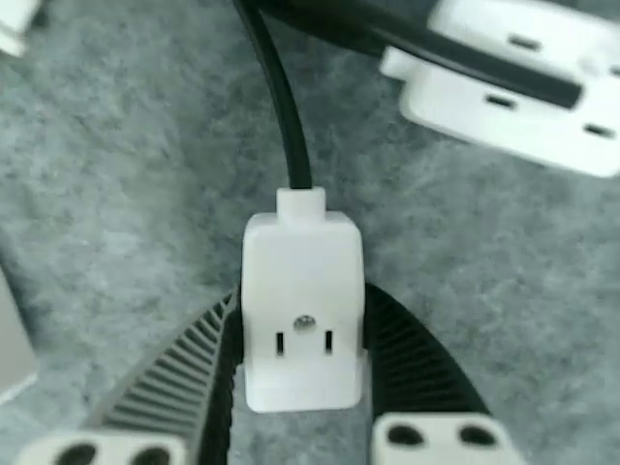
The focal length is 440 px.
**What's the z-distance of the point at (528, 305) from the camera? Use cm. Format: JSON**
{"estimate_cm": 12.5}

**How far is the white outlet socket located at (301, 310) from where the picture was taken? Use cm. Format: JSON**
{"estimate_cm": 10.3}

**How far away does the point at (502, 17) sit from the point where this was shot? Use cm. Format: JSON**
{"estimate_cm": 8.9}

